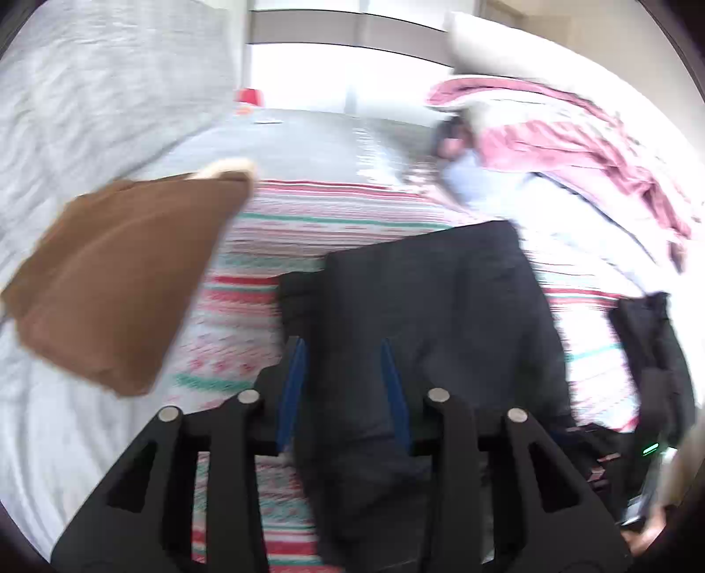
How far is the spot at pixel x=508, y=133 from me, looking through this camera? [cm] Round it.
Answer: 39 cm.
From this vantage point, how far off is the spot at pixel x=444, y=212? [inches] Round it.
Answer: Roughly 21 in.
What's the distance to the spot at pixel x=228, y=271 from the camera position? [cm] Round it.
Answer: 35 cm, roughly.
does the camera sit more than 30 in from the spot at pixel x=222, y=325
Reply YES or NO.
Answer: NO
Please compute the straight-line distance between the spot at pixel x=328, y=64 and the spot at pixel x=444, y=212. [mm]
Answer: Approximately 1805 mm.
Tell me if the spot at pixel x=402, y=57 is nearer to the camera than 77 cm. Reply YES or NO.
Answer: NO
